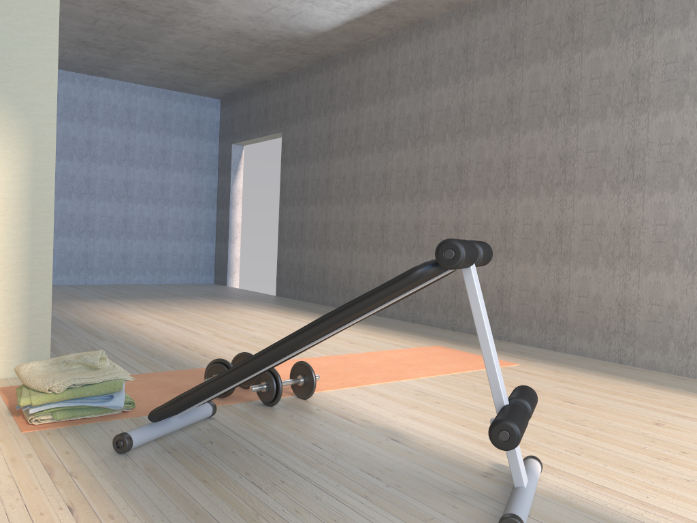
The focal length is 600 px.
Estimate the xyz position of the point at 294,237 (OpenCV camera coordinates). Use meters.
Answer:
(-0.65, -0.29, 7.29)

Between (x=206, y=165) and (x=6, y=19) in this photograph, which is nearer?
(x=6, y=19)

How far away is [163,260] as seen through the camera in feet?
28.4

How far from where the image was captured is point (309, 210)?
7.03m

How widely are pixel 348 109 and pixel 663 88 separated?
11.0 ft

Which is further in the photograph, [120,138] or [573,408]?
[120,138]

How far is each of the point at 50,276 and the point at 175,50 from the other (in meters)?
4.47

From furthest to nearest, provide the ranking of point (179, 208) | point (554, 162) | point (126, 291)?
point (179, 208) → point (126, 291) → point (554, 162)

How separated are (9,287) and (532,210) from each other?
346 cm

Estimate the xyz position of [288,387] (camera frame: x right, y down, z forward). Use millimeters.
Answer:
(-294, 616, 2947)

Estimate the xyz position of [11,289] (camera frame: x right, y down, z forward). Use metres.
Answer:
(-1.62, 0.14, 2.90)

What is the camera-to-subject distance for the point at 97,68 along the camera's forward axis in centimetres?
760

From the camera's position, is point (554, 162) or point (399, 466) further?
point (554, 162)

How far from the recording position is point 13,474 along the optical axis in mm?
1783

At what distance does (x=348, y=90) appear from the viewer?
21.1 ft

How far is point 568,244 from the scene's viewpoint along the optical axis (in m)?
4.28

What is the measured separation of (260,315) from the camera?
563 centimetres

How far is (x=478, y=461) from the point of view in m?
2.06

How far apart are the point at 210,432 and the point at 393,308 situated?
3684 mm

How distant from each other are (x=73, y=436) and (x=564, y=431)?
1.87 metres

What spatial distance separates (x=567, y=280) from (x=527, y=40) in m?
1.85

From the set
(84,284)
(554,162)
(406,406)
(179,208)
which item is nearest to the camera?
(406,406)

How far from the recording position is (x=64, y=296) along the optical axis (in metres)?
6.52
